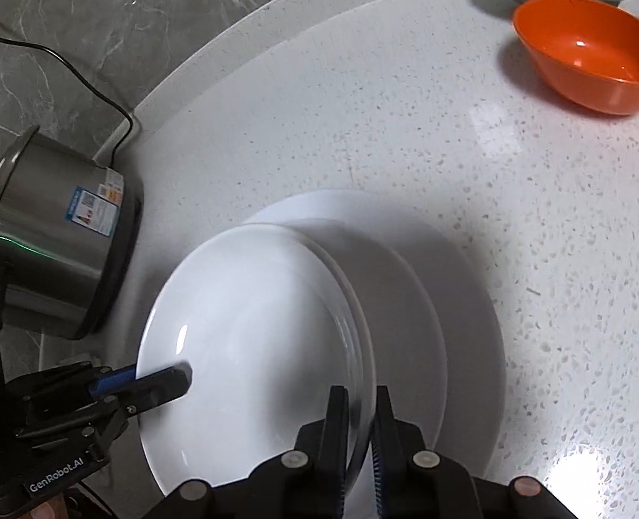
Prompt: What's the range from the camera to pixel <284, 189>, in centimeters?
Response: 25.1 cm

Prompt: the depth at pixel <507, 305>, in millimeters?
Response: 144 mm

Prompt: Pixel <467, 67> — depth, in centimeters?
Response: 20.5 cm

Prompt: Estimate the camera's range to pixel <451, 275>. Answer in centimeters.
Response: 16.0 cm

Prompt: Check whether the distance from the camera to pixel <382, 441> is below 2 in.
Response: No

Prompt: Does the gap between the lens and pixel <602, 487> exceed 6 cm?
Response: Yes

